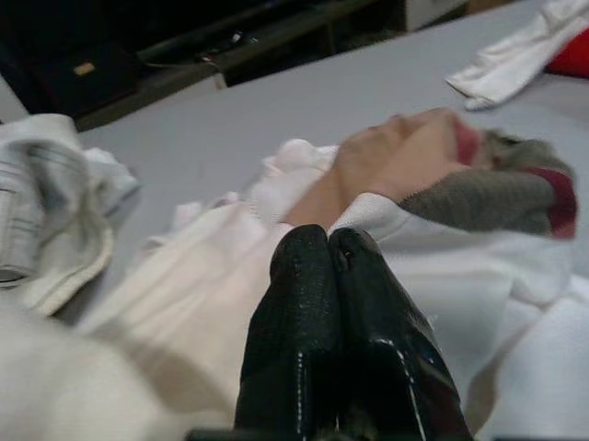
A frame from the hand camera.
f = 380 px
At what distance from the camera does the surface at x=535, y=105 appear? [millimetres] 346 mm
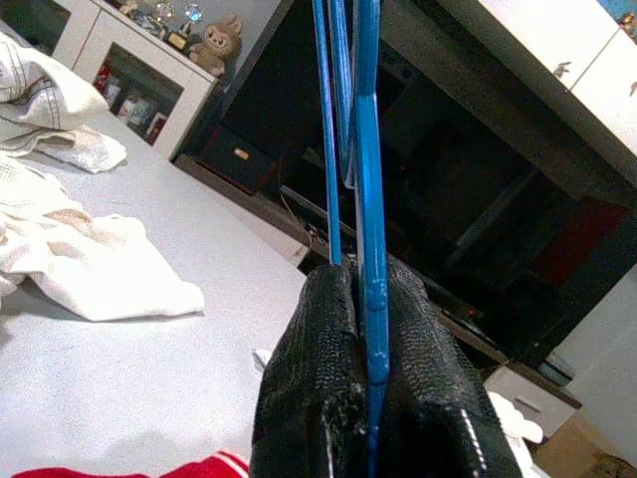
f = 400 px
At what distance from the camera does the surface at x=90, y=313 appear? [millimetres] 306 mm
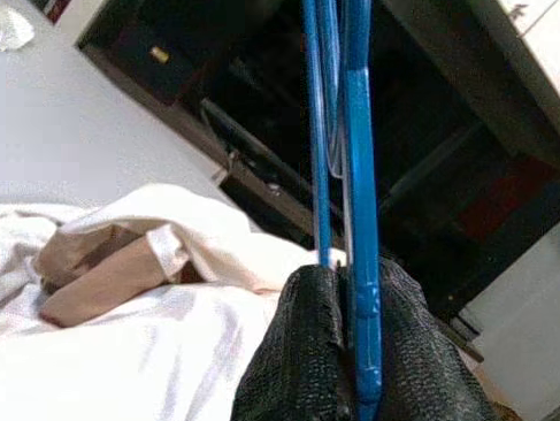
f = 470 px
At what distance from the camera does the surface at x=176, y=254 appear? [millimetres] 237 mm
